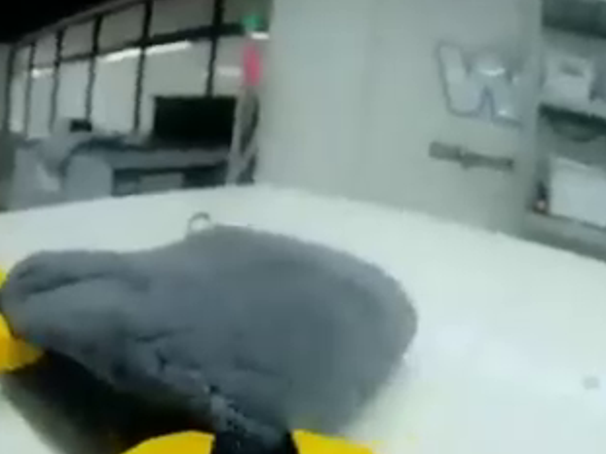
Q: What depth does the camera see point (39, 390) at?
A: about 0.168 meters
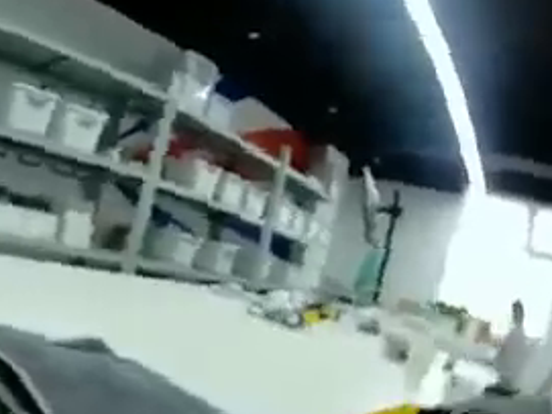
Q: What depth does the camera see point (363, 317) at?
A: about 1.667 meters
